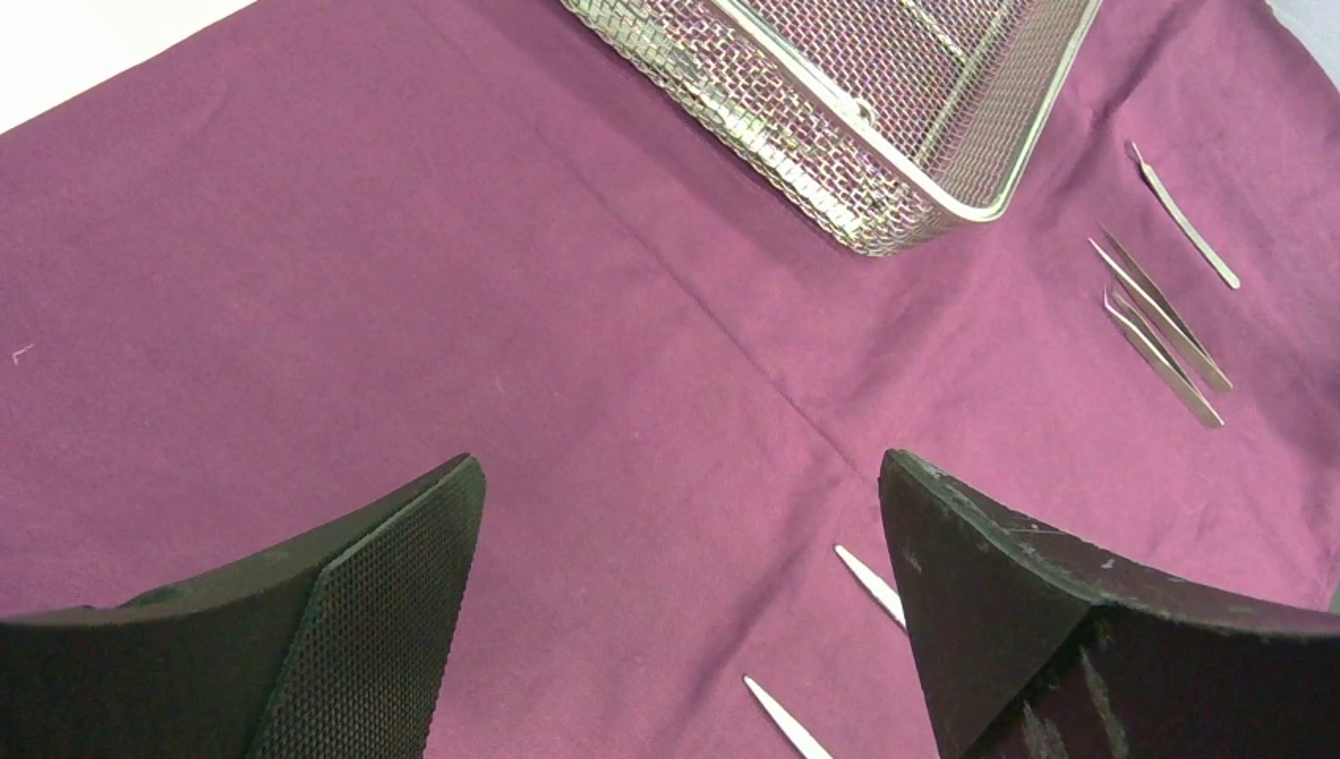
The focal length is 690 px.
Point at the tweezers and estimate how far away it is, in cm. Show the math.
Pixel: (1132, 277)
Edge pixels: (1116, 257), (1225, 390)
Size in pixels = sqrt((1225 - 1116)**2 + (390 - 257)**2) = 172 px
Physical size ~ 11.1 cm
Distance from the camera = focal length * physical size / size in pixels = 690 * 11.1 / 172 = 44.5 cm
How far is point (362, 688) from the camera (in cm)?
9.2
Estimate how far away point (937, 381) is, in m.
0.338
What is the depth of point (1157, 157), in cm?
45.3
